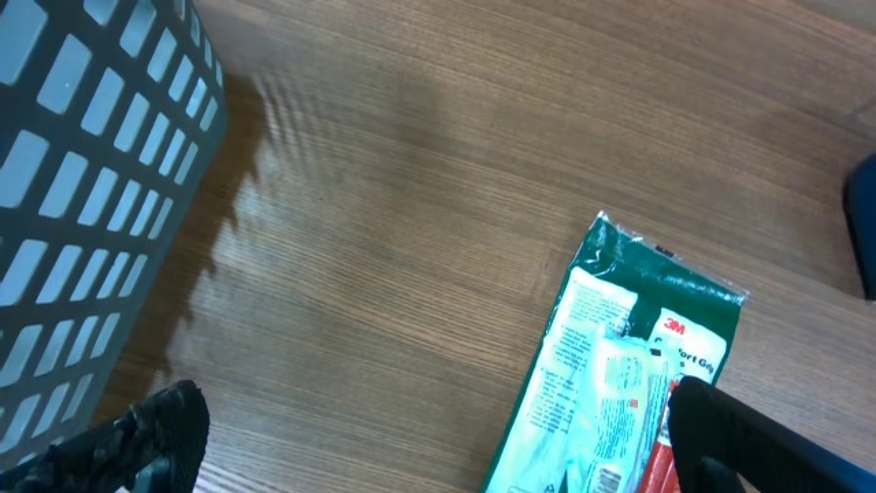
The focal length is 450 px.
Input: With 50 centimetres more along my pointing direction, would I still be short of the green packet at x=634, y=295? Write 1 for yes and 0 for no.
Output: 0
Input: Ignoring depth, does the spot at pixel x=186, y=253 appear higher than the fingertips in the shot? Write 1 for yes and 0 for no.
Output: 1
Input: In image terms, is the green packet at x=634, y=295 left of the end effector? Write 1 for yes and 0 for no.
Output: 0
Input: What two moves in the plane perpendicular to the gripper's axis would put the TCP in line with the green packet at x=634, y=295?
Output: right 14.3 centimetres, down 10.2 centimetres
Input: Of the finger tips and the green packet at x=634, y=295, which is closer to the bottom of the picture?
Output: the finger tips
